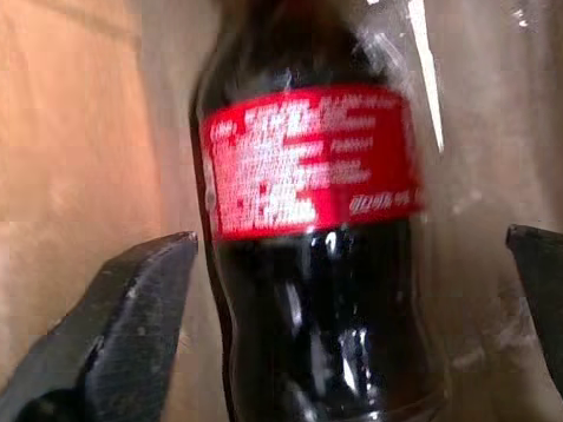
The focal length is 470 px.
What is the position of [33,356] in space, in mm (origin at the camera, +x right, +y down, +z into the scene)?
(-33, 19, 63)

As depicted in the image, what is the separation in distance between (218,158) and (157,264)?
4.2 cm

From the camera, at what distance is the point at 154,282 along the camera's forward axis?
8.0cm

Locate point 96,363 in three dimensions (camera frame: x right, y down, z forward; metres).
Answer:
(-0.025, 0.021, 0.064)

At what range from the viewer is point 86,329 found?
0.07 meters

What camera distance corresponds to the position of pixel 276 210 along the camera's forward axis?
109mm

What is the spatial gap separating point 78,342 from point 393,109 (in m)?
0.09

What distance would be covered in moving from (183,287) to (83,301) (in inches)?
0.96

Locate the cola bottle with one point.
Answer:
(312, 262)

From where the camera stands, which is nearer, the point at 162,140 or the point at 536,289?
the point at 536,289

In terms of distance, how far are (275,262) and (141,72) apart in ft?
0.23

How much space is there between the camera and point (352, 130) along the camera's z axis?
4.17 inches

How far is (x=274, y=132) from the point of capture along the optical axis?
0.11 meters

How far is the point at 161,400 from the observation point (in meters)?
0.08

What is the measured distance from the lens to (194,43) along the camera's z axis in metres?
0.14

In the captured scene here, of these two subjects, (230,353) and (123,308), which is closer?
(123,308)

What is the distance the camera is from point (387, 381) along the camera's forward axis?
10.5cm
